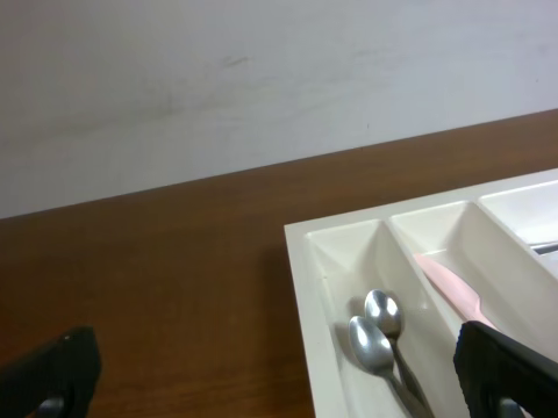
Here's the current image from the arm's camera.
To face the spoon at x=370, y=344 head-on, the hand should translate 6.4 cm to the right and 13.1 cm down.
Counting only the direction the gripper points, the spoon at x=370, y=344 is ahead of the jaw tips by 12.7 cm.
